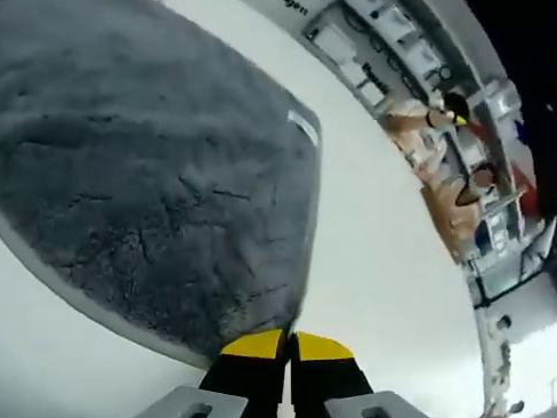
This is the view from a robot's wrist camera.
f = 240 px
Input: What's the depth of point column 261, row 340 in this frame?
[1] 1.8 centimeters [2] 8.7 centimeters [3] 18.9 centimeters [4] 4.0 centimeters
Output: [2] 8.7 centimeters
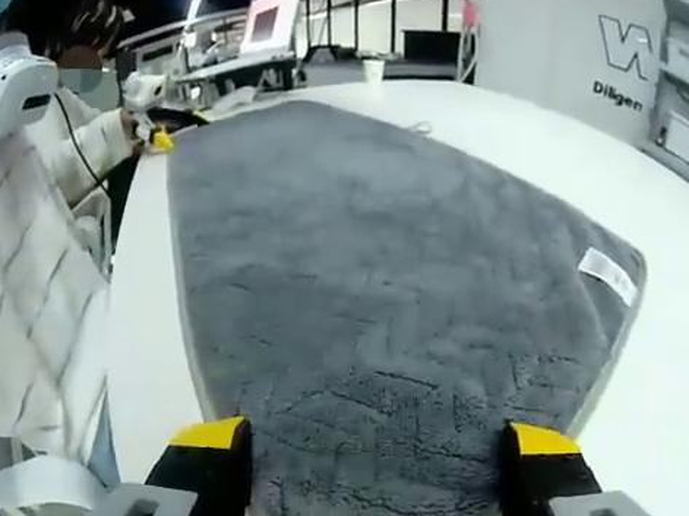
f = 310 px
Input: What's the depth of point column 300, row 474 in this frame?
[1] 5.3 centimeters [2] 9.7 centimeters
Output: [2] 9.7 centimeters
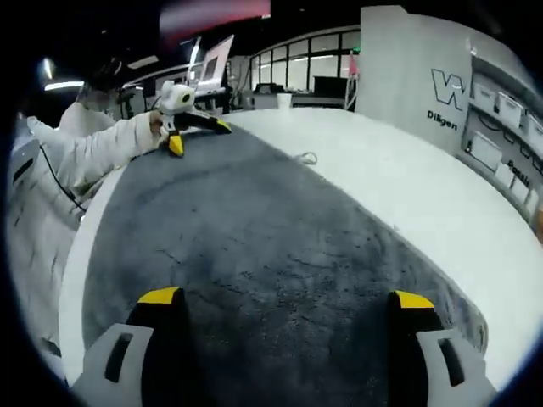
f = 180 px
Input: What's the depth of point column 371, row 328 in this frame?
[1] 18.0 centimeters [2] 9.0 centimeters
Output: [2] 9.0 centimeters
